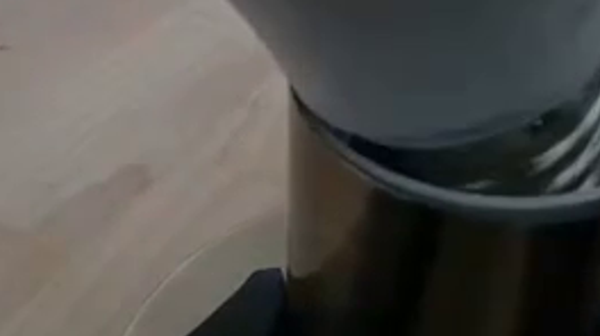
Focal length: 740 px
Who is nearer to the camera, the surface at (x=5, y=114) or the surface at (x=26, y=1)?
The surface at (x=5, y=114)
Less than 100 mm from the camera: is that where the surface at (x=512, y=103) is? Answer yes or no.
Yes
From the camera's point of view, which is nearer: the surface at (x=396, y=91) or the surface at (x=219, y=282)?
The surface at (x=396, y=91)
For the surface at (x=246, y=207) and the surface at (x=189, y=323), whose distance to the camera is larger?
The surface at (x=246, y=207)
